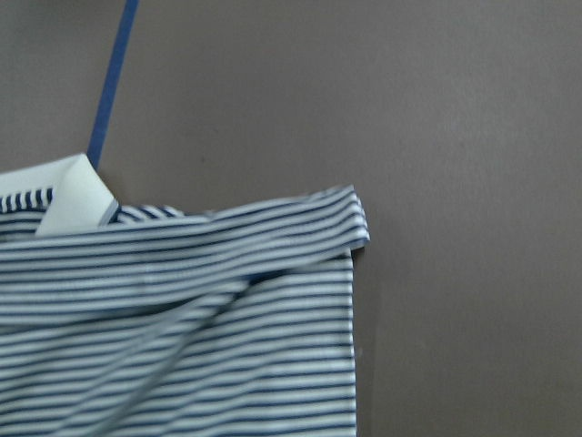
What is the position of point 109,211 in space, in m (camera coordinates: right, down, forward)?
(-0.108, -0.003, 0.248)

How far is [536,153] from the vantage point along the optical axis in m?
0.23

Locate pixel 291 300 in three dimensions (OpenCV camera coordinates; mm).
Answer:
(0, 43, 214)

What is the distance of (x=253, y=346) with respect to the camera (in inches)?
8.24

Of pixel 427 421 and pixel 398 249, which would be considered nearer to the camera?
pixel 427 421

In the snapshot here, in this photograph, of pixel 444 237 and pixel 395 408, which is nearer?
pixel 395 408

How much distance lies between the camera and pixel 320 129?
25.2 centimetres

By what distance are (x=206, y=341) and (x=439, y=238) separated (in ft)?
0.44

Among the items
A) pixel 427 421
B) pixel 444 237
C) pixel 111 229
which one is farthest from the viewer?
pixel 111 229

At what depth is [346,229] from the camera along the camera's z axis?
0.729ft

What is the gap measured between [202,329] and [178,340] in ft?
0.04

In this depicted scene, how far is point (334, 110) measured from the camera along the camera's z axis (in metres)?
0.25

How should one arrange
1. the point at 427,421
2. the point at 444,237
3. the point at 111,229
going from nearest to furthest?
the point at 427,421 < the point at 444,237 < the point at 111,229

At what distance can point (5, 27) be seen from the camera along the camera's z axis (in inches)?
12.23

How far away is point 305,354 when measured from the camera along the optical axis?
207 mm

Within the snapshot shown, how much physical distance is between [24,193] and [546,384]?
30.4 centimetres

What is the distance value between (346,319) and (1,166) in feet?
0.80

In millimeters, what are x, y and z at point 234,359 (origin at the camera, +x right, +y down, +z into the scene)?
(-29, 71, 209)

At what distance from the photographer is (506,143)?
23.4 centimetres

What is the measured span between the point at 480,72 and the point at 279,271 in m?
0.17

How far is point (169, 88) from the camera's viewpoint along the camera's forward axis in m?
0.28

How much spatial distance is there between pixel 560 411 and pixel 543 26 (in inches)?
8.42
